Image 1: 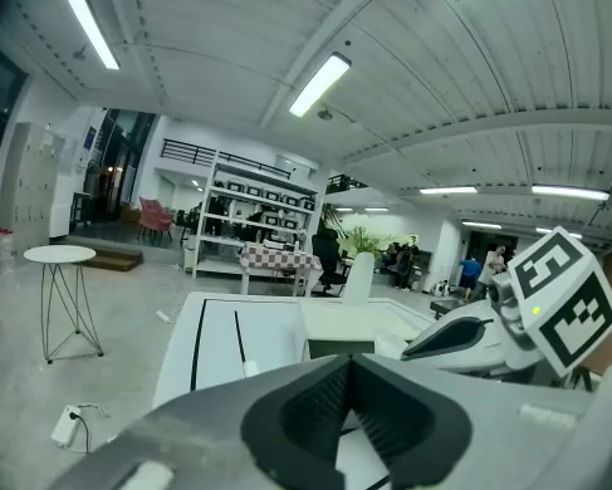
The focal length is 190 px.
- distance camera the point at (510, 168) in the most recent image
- 1.82 m.
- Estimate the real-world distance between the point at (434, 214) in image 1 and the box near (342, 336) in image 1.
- 4.83 m.
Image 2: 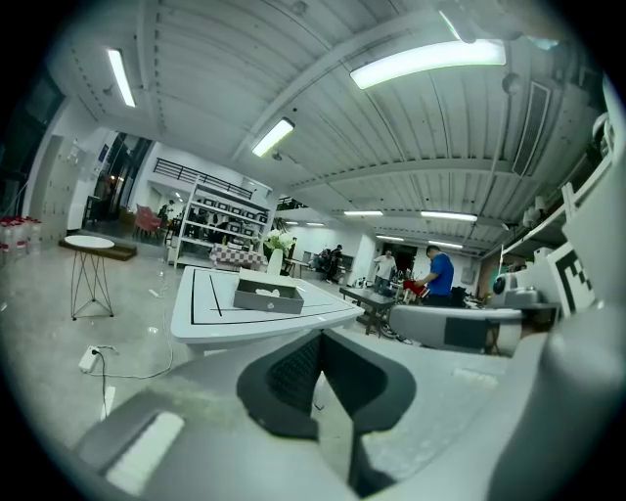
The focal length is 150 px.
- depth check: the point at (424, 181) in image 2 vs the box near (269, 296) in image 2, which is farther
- The point at (424, 181) in image 2.
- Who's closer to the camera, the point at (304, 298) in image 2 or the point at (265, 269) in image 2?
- The point at (304, 298) in image 2.
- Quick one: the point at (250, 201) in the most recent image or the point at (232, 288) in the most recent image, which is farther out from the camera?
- The point at (250, 201) in the most recent image.
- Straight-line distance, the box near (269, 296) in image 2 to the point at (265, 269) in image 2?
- 1.99 m.
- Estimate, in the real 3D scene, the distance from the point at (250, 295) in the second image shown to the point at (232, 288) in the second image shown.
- 0.19 m.
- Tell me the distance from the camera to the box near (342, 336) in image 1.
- 0.27 m.
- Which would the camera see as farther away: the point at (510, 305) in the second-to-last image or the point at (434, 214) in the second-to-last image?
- The point at (434, 214) in the second-to-last image.
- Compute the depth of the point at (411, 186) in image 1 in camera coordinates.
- 3.86 m.
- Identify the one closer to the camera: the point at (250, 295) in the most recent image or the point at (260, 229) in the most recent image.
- The point at (250, 295) in the most recent image.
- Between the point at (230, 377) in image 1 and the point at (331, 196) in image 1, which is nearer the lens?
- The point at (230, 377) in image 1.
